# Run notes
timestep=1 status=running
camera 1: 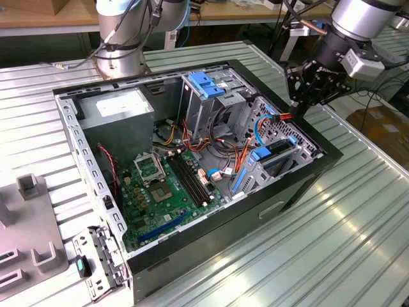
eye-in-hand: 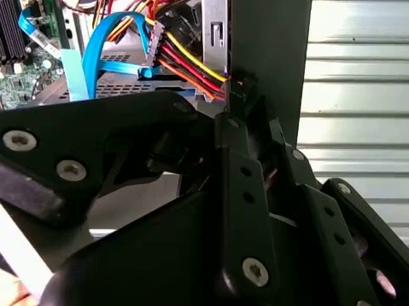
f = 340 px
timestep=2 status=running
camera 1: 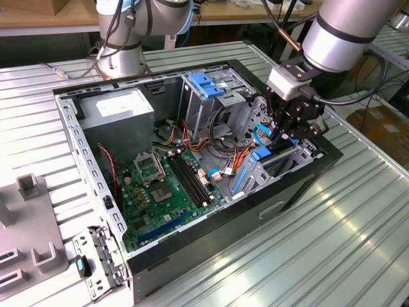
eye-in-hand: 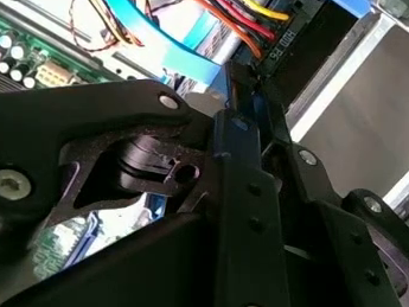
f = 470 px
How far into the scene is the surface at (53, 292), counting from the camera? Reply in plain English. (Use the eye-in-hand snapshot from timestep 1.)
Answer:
The camera depth at the surface at (53, 292) is 2.2 inches.
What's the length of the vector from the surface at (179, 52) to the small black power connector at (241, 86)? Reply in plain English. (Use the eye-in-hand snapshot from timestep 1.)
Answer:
The distance separating the surface at (179, 52) and the small black power connector at (241, 86) is roughly 1.4 inches.
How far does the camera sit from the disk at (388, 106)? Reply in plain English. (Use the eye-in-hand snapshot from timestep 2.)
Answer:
The disk at (388, 106) sits 9.6 inches from the camera.
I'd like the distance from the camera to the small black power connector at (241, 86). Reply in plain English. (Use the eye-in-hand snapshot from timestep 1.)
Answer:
The small black power connector at (241, 86) is at a depth of 6.2 inches.
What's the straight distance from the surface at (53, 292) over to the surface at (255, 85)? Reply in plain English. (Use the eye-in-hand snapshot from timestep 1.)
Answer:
From the surface at (53, 292) to the surface at (255, 85) it is 5.2 inches.
